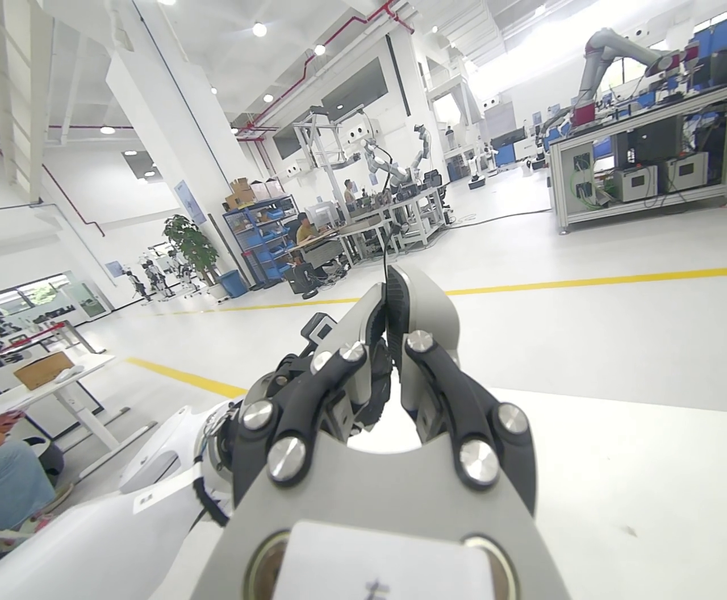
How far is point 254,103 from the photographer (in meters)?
6.32

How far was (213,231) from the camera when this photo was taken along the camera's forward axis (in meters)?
4.66

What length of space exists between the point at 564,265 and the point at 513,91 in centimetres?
546.0

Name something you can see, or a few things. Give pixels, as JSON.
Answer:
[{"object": "zip tie", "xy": [385, 259]}]

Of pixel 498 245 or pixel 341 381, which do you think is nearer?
pixel 341 381

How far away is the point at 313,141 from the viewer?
4.09m

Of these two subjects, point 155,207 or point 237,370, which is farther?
point 155,207

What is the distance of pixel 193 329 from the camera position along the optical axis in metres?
4.08

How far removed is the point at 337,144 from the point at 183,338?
402.7cm

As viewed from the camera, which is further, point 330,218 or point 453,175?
point 453,175

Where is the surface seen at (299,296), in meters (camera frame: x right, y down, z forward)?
(-1.322, 0.241, 3.904)

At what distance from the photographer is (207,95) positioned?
4418 mm

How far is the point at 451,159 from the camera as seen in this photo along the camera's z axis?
666.8 cm

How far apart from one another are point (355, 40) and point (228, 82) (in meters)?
2.88

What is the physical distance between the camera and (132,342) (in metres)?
4.49

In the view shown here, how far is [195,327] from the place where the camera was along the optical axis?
13.675 feet

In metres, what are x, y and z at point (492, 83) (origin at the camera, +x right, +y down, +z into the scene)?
(2.522, -4.644, 5.961)

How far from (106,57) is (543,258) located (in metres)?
7.23
